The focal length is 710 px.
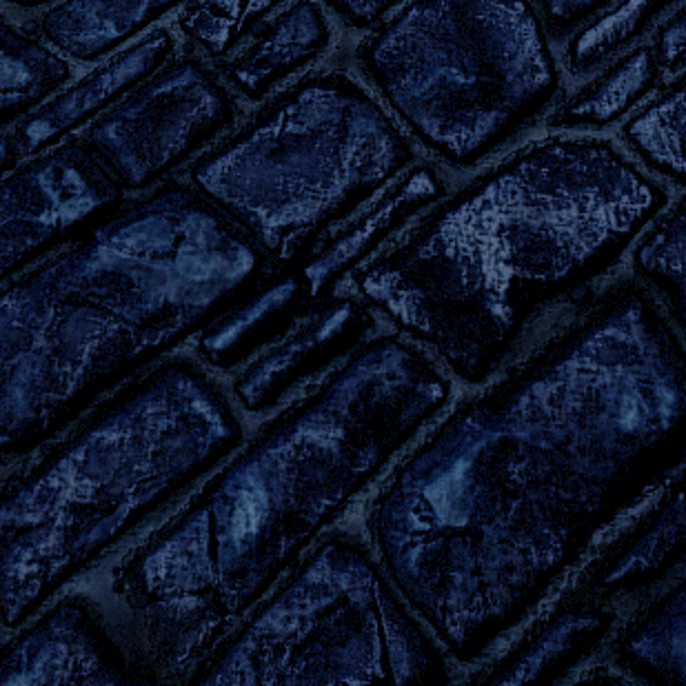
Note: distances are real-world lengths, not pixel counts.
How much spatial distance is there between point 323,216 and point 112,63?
0.84 m

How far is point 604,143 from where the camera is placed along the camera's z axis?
2.14 metres

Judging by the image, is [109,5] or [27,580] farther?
[109,5]

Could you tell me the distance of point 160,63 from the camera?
207 cm

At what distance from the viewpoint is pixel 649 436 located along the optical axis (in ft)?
6.53

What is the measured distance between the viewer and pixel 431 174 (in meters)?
2.08

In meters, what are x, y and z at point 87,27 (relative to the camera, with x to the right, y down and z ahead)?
(-0.82, -1.01, 2.08)

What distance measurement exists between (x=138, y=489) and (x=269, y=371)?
1.46 ft

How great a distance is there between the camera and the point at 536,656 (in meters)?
1.88

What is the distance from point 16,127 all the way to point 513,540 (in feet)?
5.88

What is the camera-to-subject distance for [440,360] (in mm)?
1980

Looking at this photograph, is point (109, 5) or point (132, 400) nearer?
point (132, 400)

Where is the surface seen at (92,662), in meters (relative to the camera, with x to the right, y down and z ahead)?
(-0.60, 0.73, 1.78)

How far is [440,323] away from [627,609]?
2.58 feet

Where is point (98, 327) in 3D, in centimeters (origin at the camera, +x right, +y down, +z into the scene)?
(-68, -5, 192)

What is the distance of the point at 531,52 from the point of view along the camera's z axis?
2.18 meters

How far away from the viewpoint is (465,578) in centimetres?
189

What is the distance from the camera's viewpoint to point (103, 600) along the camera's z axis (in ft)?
5.92

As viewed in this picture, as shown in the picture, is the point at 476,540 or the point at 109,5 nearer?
the point at 476,540

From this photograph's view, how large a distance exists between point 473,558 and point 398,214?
2.97 ft

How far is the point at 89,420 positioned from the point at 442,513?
930mm
